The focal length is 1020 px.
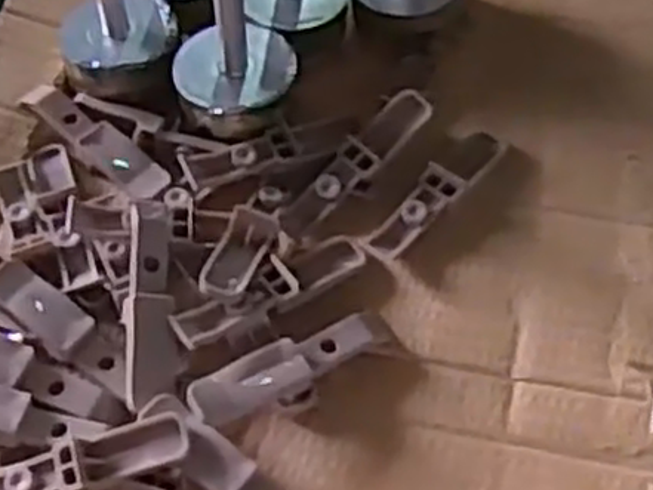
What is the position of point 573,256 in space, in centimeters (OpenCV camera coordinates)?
(11.8, 0.5, 49.9)

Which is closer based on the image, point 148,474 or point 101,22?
point 148,474

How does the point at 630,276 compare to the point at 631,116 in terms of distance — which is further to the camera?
the point at 631,116

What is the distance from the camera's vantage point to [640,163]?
1.741ft

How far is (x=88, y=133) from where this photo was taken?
518 mm

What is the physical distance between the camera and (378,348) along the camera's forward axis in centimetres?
46.7

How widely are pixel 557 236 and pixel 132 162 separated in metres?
0.214

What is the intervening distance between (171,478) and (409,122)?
214 millimetres

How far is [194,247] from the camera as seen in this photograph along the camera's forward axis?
1.578 feet

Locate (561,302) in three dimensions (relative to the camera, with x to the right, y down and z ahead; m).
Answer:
(0.109, 0.026, 0.484)

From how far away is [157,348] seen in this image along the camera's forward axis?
0.449 metres

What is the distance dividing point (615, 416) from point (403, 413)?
90 mm

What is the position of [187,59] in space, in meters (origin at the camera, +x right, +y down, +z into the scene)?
(-0.071, -0.094, 0.512)

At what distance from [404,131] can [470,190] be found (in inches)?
1.78

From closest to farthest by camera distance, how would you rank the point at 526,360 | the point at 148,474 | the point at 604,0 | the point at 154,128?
1. the point at 148,474
2. the point at 526,360
3. the point at 154,128
4. the point at 604,0

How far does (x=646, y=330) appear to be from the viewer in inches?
18.69

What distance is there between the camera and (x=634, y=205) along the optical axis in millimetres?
518

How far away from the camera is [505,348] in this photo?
470 millimetres

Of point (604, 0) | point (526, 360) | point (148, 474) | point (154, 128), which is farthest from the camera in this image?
point (604, 0)

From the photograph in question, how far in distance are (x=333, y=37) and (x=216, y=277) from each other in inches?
7.13

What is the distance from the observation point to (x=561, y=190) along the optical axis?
0.520 metres

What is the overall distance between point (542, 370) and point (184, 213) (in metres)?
0.179

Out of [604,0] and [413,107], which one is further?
[604,0]
